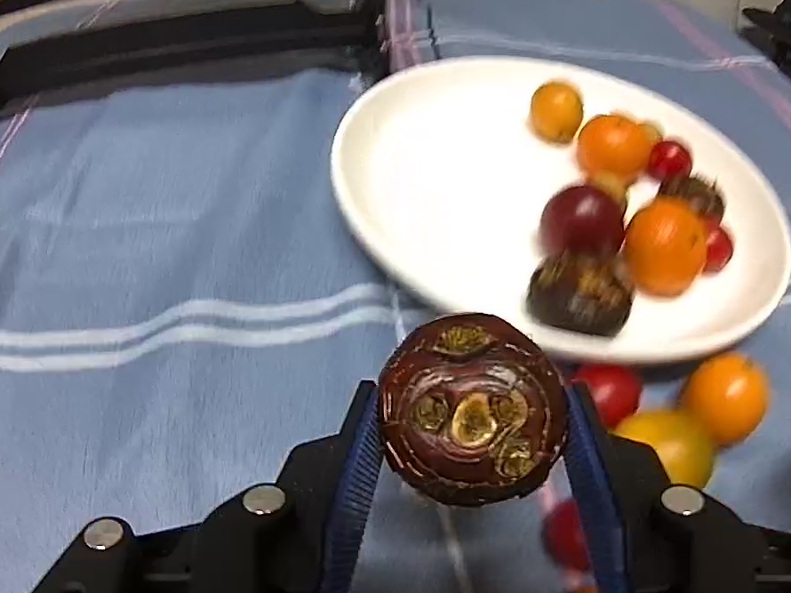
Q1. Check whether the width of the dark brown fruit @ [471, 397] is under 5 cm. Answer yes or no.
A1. yes

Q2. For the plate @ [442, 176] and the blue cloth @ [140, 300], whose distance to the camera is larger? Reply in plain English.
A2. Of the plate @ [442, 176] and the blue cloth @ [140, 300], the one farther from the camera is the plate.

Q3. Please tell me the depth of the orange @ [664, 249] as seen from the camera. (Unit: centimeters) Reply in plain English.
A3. The estimated depth of the orange @ [664, 249] from the camera is 24.0 cm.

